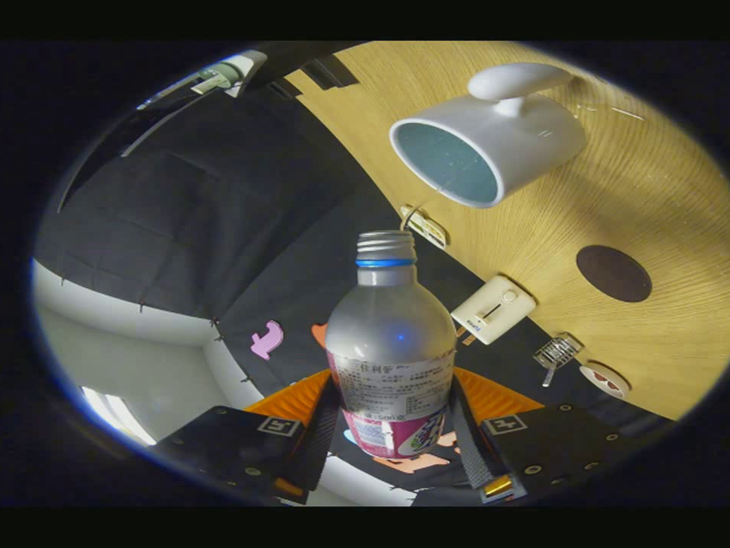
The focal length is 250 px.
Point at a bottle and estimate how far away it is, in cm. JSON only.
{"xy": [391, 341], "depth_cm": 9.6}
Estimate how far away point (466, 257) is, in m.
0.677
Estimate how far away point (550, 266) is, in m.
0.329
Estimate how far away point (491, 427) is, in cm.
6.8
